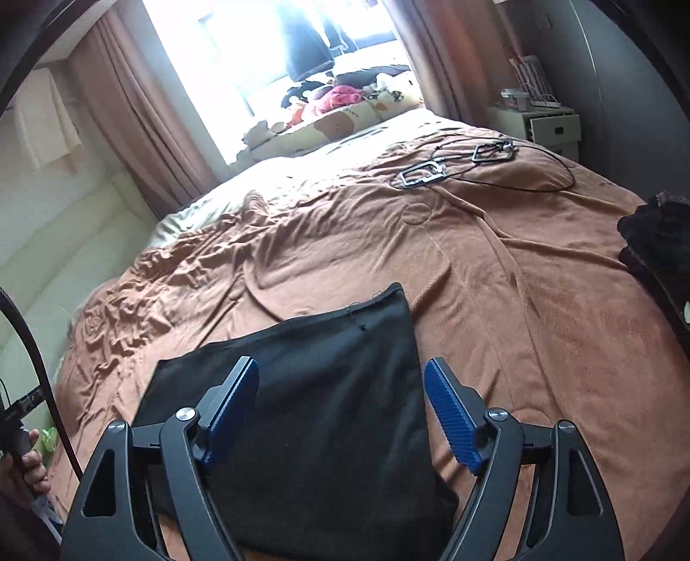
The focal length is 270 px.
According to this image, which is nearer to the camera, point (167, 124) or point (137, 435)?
point (137, 435)

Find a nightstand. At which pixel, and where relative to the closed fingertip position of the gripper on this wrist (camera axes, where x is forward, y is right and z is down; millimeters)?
(548, 124), offset (758, 1021, -885)

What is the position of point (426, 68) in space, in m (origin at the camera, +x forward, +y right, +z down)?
(1.111, 0.462, -1.272)

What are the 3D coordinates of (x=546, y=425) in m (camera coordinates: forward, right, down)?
(0.142, 0.146, 0.095)

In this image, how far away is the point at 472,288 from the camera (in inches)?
10.65

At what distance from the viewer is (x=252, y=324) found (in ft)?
1.40

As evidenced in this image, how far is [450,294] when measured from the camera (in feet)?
0.91

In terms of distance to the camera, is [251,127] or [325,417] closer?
[325,417]

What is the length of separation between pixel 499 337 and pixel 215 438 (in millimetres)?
230

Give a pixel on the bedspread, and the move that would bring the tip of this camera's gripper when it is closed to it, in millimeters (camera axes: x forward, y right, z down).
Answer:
[496, 280], offset (133, 161, -51)

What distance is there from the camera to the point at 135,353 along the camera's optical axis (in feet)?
1.78

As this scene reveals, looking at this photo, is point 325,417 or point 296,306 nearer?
point 325,417

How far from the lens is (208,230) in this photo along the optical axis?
81.1 cm

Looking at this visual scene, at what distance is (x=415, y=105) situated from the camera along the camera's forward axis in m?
1.28

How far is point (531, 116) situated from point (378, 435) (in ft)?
5.05

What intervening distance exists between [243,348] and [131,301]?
0.65 m

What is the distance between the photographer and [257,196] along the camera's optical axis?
2.393 ft

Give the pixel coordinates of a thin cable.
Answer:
[496,187]

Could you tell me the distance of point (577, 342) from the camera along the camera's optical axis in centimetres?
16.8

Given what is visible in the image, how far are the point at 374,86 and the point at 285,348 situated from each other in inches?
64.19
